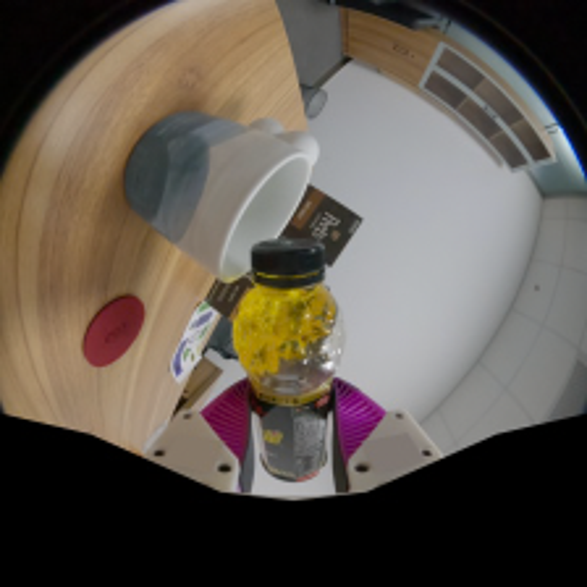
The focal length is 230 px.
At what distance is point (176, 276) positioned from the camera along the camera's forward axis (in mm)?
244

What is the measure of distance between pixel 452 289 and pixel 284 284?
1892 mm

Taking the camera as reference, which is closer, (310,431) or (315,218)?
(310,431)

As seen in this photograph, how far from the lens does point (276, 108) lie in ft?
0.601

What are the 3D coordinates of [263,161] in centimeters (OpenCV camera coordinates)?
(-1.3, -5.5, 8.5)

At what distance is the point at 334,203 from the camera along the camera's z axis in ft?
1.123

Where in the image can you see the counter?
(93, 158)

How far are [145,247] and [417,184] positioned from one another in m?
1.809

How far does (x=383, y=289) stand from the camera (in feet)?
5.245

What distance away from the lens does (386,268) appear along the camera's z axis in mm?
1569

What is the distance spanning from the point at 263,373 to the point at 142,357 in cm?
26.0

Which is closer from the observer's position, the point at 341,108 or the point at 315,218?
the point at 315,218

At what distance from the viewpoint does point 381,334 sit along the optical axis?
65.41 inches

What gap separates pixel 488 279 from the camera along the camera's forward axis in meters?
1.430

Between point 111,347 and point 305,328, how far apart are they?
21.0 cm

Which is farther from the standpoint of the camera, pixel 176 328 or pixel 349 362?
pixel 349 362

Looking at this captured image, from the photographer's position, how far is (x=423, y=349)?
163.5 cm

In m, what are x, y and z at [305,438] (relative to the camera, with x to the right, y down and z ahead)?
(0.006, 0.092, 0.122)
